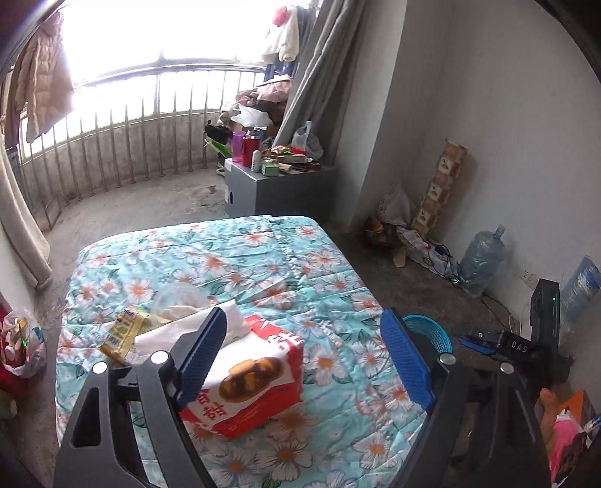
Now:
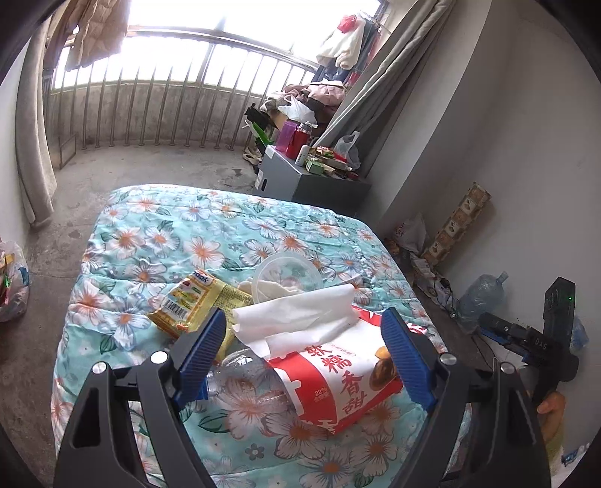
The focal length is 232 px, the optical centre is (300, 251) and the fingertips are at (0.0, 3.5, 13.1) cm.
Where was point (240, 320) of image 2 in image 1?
[138, 344]
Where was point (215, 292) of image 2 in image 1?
[139, 323]
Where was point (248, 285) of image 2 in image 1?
[167, 312]
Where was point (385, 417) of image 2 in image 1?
[297, 424]
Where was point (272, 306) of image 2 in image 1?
[164, 330]
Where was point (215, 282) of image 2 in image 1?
[139, 315]
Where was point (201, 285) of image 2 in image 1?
[129, 319]
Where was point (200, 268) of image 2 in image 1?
[134, 305]
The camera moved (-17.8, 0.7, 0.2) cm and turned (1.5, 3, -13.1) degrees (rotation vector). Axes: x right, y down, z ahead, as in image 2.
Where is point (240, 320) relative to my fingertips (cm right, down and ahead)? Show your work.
Match in image 1: (138, 344)
Lens distortion: too large to triangulate
Depth ≈ 19.8 cm
Right of the camera ≈ -5.4 cm
Down from the camera ≈ 6.2 cm
From the fingertips = (right, down, depth) - fingertips = (-5.4, 6.2, 19.8) - (0.0, 3.5, 13.1) = (-5.4, 2.7, 6.7) cm
Between the fingers? no
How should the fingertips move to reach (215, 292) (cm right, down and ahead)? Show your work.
Match in image 1: (139, 323)
Lens distortion: too large to triangulate
Depth ≈ 25.6 cm
Right of the camera ≈ -9.9 cm
Down from the camera ≈ 4.7 cm
From the fingertips = (right, down, depth) - fingertips = (-9.9, 4.7, 25.6) - (0.0, 3.5, 13.1) = (-9.9, 1.2, 12.5) cm
Between the fingers? no
